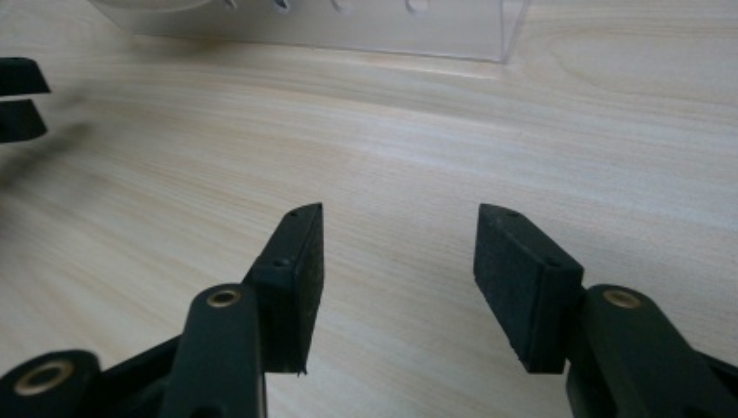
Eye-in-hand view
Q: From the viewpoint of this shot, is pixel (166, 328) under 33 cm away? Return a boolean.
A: True
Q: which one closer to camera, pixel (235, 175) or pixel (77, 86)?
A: Pixel (235, 175)
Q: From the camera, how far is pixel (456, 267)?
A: 15 cm
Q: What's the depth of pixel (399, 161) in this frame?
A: 17 cm
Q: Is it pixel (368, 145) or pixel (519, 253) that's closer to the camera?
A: Pixel (519, 253)
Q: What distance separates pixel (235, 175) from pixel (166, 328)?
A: 8 cm
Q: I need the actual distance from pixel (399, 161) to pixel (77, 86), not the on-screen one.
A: 29 cm
